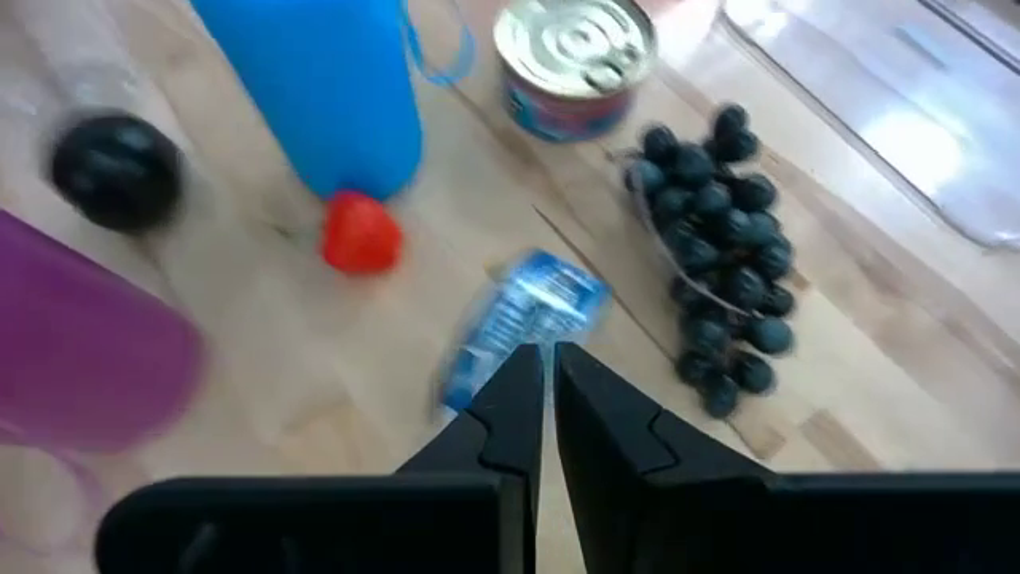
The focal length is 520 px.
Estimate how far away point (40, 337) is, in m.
0.159
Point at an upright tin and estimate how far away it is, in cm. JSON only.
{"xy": [576, 64], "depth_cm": 27.2}
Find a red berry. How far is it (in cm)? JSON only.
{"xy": [362, 235], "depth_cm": 24.4}
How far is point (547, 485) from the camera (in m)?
0.230
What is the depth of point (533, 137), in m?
0.301
